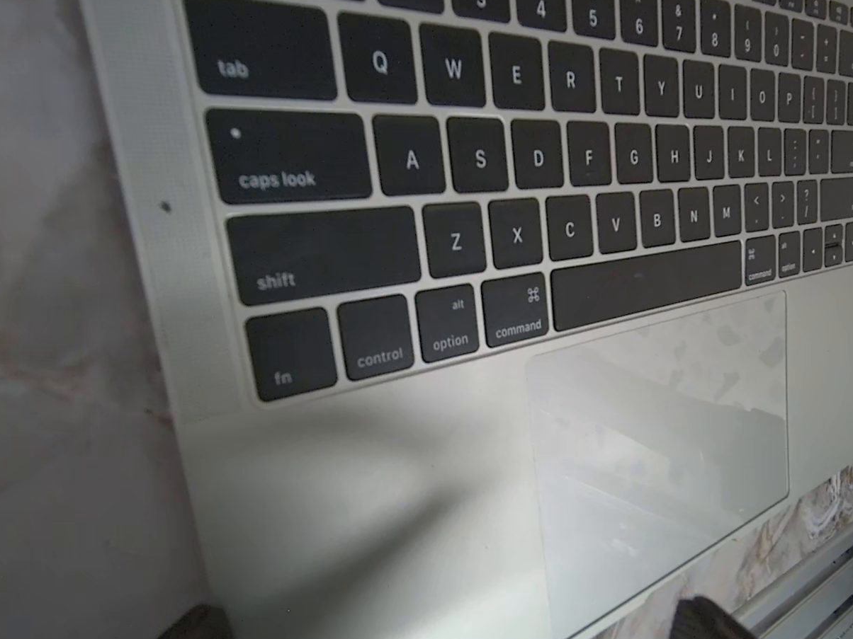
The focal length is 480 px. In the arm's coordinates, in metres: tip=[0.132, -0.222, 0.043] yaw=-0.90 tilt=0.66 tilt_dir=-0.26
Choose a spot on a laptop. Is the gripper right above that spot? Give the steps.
Laptop: at (495, 153)
Spot straight below the gripper: (396, 566)
Error right in the picture ≈ 0.027 m
Error up in the picture ≈ 0.095 m
Picture right, in the arm's axes = (cos(yaw), sin(yaw)) = (cos(-0.90), sin(-0.90)) = (0.622, -0.783)
Picture up, in the arm's axes = (-sin(yaw), cos(yaw)) = (0.783, 0.622)
Move = error right × picture right + error up × picture up = 0.027 × (0.622, -0.783) + 0.095 × (0.783, 0.622) = (0.091, 0.038) m
New position = tip + move = (0.132, -0.222) + (0.091, 0.038) = (0.223, -0.184) m
Length of the move = √(0.091² + 0.038²) = 0.099 m
Lined up (within 0.02 m)? 0.099 ≥ 0.02, so no
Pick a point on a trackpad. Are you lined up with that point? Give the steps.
Trackpad: at (656, 404)
Spot straight below the gripper: (396, 566)
Error right in the picture ≈ 0.096 m
Error up in the picture ≈ 0.028 m
Picture right, in the arm's axes = (cos(yaw), sin(yaw)) = (cos(-0.90), sin(-0.90)) = (0.622, -0.783)
Picture up, in the arm's axes = (-sin(yaw), cos(yaw)) = (0.783, 0.622)
Move = error right × picture right + error up × picture up = 0.096 × (0.622, -0.783) + 0.028 × (0.783, 0.622) = (0.082, -0.058) m
New position = tip + move = (0.132, -0.222) + (0.082, -0.058) = (0.214, -0.280) m
Length of the move = √(0.082² + (-0.058)²) = 0.100 m
Lined up (within 0.02 m)? 0.100 ≥ 0.02, so no
